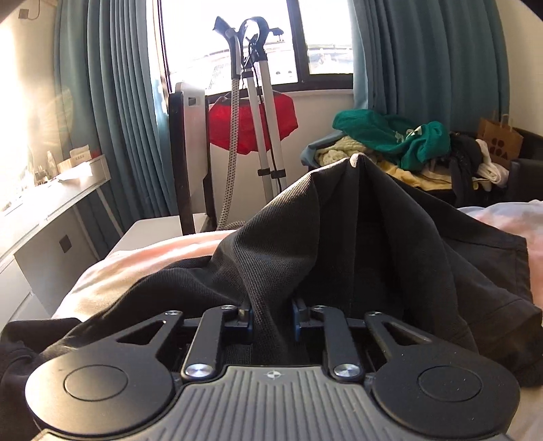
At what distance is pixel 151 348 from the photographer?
0.217ft

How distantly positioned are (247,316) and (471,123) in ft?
6.038

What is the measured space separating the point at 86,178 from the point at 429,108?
6.458 ft

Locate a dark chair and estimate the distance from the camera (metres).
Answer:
(186, 163), 0.670 metres

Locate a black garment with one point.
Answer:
(356, 244)

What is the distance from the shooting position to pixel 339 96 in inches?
48.99

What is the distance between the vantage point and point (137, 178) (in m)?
1.357

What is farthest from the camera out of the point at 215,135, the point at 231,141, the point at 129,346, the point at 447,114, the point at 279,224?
the point at 447,114

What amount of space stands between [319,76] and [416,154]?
0.742 metres

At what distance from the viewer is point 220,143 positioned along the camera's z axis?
3.287ft

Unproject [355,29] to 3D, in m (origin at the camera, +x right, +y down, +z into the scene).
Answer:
(0.432, -1.089, 0.944)

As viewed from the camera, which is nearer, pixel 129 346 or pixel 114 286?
pixel 129 346

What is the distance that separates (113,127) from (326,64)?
4.400 feet

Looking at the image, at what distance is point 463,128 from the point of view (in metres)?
1.173

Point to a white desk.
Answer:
[44, 203]

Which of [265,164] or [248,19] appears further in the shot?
[265,164]

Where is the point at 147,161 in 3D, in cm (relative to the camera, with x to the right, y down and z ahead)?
(-73.6, -43.7, 129.8)

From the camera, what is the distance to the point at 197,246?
28.9cm

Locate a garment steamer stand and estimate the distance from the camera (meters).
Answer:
(251,101), 0.871 meters

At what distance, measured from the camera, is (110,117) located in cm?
116.8

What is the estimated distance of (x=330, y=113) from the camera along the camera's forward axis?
4.239 feet
